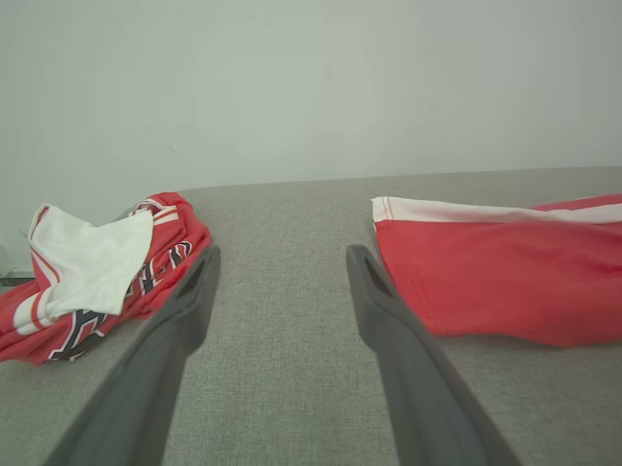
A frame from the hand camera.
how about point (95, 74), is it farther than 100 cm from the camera no
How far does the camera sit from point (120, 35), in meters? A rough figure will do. 0.54 m
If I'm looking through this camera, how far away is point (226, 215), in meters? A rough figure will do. 0.39 m
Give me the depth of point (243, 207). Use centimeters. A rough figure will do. 40 cm
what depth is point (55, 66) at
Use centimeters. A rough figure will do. 56 cm
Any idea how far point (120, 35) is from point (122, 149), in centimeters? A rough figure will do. 21 cm
